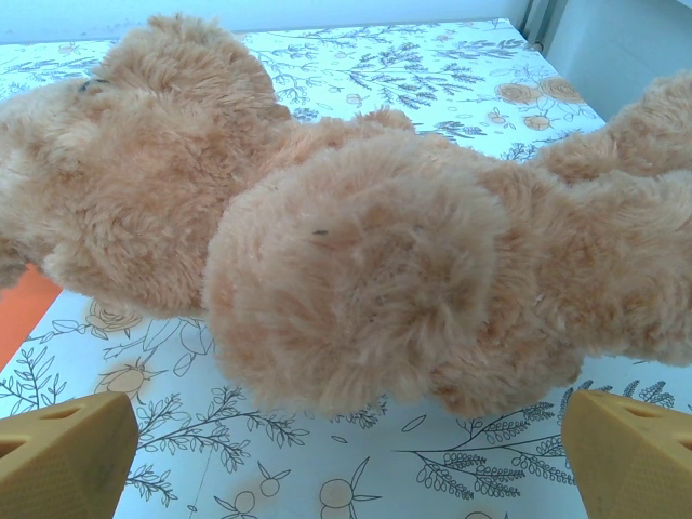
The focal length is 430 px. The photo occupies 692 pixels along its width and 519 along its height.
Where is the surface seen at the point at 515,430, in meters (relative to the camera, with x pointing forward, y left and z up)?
(0.157, -0.062, -0.064)

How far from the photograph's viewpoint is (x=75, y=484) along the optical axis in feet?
0.247

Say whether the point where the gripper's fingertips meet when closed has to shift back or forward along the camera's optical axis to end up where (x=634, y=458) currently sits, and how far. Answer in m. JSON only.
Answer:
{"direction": "back", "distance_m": 0.021}

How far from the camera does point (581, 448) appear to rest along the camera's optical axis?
0.089 meters

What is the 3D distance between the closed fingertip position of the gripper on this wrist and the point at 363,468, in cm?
6.7

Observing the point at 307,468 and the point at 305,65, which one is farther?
the point at 305,65

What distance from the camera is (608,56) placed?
0.357m

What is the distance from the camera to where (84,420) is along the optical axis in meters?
0.078

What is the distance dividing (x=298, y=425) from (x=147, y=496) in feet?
0.179

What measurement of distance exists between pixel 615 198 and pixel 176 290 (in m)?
0.131

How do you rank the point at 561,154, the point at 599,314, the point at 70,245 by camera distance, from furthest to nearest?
1. the point at 561,154
2. the point at 70,245
3. the point at 599,314

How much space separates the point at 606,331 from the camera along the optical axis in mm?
110

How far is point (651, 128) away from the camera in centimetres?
16.1

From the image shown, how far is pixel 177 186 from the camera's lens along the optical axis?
0.128 m

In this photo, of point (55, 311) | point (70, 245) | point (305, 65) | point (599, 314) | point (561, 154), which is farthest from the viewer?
point (305, 65)

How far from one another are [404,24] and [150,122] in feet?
1.094

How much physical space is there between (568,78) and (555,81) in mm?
94

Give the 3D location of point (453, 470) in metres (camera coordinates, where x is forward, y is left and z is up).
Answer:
(0.148, -0.037, -0.074)

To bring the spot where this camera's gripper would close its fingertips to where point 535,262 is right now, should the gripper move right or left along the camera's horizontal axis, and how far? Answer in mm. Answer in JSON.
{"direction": "right", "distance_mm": 47}

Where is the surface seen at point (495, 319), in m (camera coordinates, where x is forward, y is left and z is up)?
(0.106, -0.037, -0.015)

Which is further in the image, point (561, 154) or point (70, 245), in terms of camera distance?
point (561, 154)

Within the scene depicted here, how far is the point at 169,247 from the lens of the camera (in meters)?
0.132

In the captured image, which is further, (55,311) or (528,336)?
(55,311)

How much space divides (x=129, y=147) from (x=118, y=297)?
0.051 metres

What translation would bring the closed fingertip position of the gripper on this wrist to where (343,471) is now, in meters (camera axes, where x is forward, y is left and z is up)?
(0.053, 0.002, -0.040)

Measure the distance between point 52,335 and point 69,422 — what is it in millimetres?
127

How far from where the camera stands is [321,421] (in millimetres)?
158
